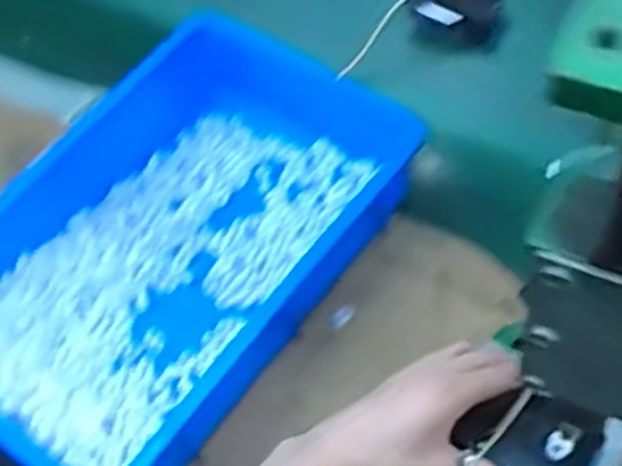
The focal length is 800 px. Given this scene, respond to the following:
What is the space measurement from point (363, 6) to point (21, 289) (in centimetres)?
65.4

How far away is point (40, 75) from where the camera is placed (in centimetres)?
102.2

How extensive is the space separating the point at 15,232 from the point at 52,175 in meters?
0.06

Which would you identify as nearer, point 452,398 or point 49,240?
point 452,398

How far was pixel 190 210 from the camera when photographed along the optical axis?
0.78m

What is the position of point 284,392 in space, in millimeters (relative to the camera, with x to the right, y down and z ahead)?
(-22, 136, 681)

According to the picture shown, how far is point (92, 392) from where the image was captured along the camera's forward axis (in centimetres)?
68.9

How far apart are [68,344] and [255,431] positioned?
0.19m

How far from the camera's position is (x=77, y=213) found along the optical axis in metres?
0.78

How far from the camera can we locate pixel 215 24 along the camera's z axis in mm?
806

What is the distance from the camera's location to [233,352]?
2.008 feet

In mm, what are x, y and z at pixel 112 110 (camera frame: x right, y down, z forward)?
(-184, -113, 773)

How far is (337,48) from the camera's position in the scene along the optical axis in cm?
119.4

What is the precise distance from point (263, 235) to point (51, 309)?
0.647 feet

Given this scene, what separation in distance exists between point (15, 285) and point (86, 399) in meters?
0.13

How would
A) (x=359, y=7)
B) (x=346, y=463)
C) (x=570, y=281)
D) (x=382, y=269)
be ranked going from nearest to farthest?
(x=570, y=281) < (x=346, y=463) < (x=382, y=269) < (x=359, y=7)

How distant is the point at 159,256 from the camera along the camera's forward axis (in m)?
0.76

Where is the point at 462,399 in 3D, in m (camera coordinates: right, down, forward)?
(0.095, 0.104, 0.491)

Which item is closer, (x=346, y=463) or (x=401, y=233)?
(x=346, y=463)

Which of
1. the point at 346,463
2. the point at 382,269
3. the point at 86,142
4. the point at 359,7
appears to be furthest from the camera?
the point at 359,7

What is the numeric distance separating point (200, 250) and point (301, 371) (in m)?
0.16

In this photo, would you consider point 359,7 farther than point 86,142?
Yes

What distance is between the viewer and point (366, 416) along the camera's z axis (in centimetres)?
50.2
